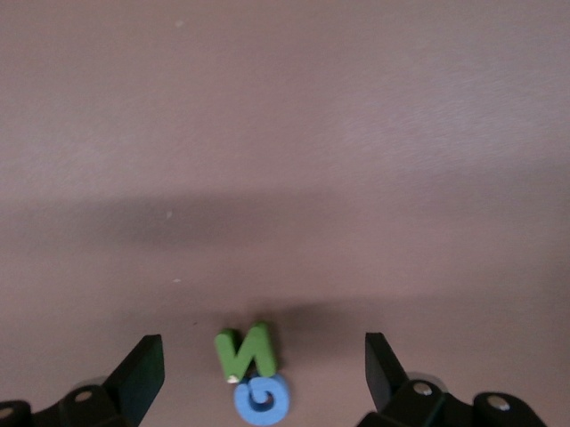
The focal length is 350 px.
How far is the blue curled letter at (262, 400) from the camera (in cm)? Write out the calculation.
True size ≈ 3.3 cm
Opposite edges: (234, 403), (288, 398)
Apparent size = √((288 − 234)² + (403 − 398)²) = 54 px
Distance = focal length × true size ÷ apparent size = 350 × 3.3 ÷ 54 = 21.4 cm
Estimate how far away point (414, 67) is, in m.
0.184
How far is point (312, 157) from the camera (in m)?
0.192
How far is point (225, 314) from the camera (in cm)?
20.6
